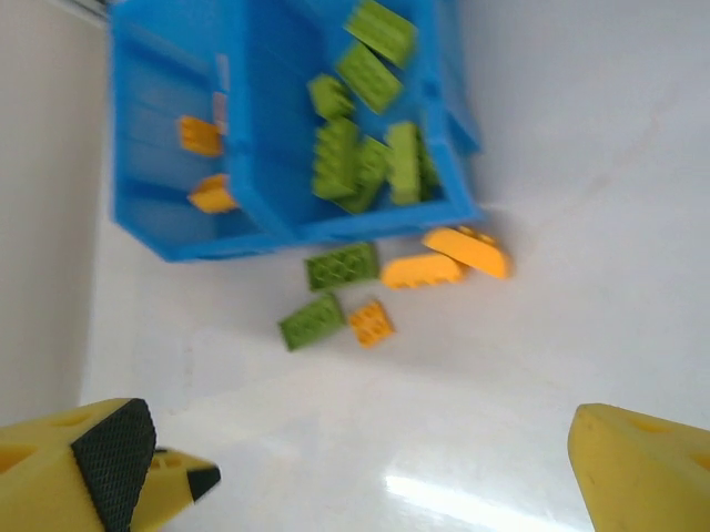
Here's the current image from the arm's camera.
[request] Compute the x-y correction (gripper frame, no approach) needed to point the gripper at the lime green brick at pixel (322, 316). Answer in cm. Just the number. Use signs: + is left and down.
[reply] [+3.2, +14.6]
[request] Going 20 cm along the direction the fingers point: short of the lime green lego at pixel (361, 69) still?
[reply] Yes.
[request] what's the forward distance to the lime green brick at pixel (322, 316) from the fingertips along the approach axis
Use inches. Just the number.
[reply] 10.3
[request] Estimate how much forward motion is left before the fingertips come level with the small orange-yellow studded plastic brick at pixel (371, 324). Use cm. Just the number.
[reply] 24.0
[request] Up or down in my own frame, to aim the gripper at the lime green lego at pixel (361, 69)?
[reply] up
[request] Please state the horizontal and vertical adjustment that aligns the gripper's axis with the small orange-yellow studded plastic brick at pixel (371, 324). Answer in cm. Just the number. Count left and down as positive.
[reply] [-1.2, +13.8]
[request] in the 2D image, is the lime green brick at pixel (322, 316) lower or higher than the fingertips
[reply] Higher.
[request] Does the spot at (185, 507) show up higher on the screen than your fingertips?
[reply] No.
